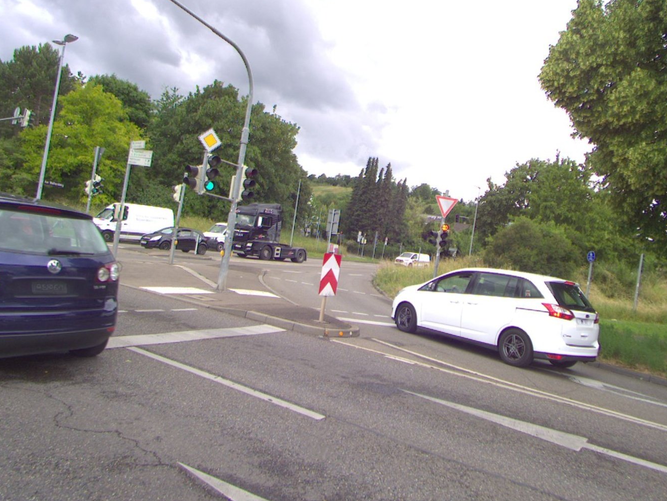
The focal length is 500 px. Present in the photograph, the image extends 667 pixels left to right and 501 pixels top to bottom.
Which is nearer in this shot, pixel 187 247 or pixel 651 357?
pixel 651 357

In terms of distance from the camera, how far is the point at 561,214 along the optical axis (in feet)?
105

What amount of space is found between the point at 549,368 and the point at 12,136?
59711 mm

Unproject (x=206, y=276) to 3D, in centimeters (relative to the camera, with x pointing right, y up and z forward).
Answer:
(-403, -79, 1608)

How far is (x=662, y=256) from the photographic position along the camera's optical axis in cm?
1179

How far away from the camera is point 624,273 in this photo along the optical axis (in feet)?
90.4

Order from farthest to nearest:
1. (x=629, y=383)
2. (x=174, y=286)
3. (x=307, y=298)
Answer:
(x=307, y=298) → (x=174, y=286) → (x=629, y=383)

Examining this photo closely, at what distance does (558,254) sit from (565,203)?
353 inches

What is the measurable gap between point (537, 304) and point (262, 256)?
86.8 ft

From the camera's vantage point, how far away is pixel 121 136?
48262 millimetres

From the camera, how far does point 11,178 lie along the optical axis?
156ft

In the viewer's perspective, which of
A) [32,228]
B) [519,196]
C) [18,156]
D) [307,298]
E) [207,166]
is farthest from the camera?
[207,166]

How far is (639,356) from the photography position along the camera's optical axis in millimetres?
10421

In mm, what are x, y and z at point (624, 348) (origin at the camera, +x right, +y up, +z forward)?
(6260, -2032, 10347)

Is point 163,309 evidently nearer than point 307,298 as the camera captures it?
Yes

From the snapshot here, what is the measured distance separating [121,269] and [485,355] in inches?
275

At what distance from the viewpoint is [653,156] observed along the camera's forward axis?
352 inches

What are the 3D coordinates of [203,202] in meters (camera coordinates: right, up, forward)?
(-14.40, 5.15, 56.00)

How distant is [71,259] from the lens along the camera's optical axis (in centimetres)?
425

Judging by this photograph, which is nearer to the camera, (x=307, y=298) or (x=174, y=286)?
(x=174, y=286)

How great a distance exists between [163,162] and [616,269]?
4643 centimetres

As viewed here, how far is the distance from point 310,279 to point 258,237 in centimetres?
1171

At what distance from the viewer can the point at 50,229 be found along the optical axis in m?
5.66
